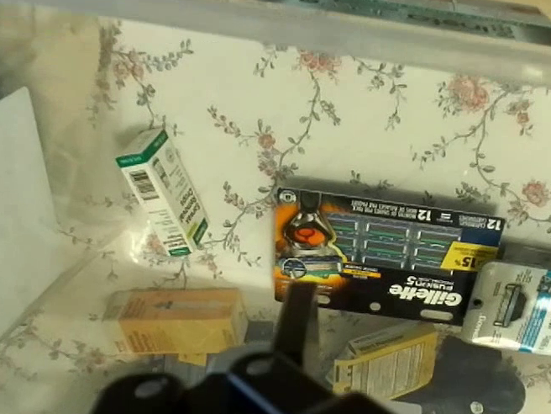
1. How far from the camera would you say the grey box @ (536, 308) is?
The camera is 51.9 cm from the grey box @ (536, 308).
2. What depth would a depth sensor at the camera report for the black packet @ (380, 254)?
Roughly 53.6 cm from the viewpoint.
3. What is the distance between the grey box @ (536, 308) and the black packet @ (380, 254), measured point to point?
About 14.8 cm apart.
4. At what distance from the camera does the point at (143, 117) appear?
54.3 cm.
